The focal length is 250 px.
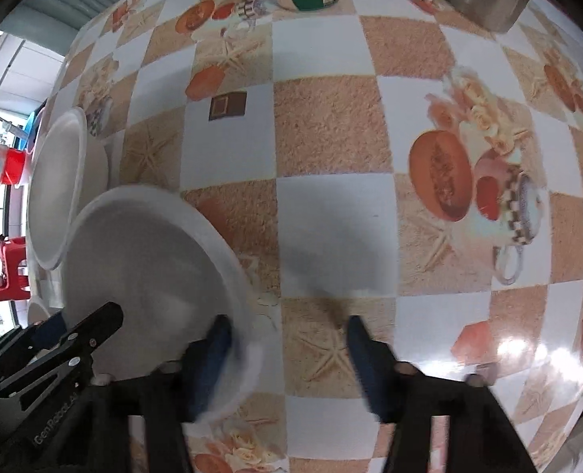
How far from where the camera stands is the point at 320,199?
5.85 inches

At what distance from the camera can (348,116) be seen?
14.6 centimetres

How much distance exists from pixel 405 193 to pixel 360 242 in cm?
4.2

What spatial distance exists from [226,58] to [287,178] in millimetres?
130

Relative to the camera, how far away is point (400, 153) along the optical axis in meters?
0.14

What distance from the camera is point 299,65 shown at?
0.15 meters

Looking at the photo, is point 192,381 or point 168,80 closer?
point 192,381

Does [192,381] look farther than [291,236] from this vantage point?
No

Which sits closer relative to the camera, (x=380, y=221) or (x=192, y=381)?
(x=192, y=381)

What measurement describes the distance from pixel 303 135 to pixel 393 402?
15.2 cm

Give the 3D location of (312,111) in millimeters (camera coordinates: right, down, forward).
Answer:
(15, -84, 150)

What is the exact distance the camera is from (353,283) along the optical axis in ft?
0.47

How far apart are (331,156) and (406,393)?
133mm

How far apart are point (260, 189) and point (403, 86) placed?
0.13m

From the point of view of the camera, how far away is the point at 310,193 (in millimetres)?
150

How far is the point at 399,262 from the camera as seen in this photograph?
0.14 meters

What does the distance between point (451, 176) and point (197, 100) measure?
0.20 metres

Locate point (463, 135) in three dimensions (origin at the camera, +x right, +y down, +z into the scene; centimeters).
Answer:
(11.9, -7.3, 13.1)

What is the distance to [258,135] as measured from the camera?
0.516 ft

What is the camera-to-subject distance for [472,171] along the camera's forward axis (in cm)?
12.9

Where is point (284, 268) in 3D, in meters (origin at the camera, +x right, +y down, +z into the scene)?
(-0.005, 0.020, 0.151)
